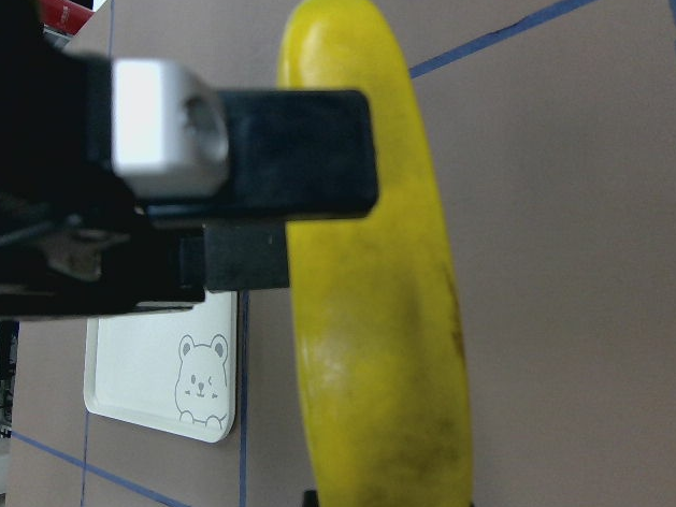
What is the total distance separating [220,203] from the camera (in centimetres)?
8.3

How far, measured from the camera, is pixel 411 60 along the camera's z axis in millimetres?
400

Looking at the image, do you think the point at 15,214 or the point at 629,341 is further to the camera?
the point at 629,341

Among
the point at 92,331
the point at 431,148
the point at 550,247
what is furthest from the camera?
the point at 92,331

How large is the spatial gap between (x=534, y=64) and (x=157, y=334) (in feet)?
1.730

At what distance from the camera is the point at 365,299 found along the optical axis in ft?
0.370

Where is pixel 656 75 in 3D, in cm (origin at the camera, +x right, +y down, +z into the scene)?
(18.0, -10.1, 27.9)

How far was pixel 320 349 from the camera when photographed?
0.114 meters

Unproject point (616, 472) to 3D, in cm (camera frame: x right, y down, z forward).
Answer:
(15.4, 12.1, 27.4)

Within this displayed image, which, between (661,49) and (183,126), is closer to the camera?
(183,126)

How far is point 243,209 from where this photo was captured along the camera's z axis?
0.084 metres

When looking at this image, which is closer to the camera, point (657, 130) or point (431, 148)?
point (657, 130)

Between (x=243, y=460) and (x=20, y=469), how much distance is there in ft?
2.349

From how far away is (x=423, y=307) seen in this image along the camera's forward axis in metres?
0.113

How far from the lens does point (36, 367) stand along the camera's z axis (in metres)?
0.951

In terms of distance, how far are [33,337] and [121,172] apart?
1083 millimetres

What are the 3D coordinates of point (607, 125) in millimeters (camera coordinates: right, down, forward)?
(160, -76, 294)

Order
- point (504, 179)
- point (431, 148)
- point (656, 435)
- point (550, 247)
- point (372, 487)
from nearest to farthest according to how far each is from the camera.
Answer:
1. point (372, 487)
2. point (656, 435)
3. point (550, 247)
4. point (504, 179)
5. point (431, 148)

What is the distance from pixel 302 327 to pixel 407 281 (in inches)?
1.07

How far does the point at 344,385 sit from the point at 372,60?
7.7 centimetres

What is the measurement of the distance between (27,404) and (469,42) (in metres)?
1.023

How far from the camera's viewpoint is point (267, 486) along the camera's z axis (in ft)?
1.537

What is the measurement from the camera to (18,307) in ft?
0.413
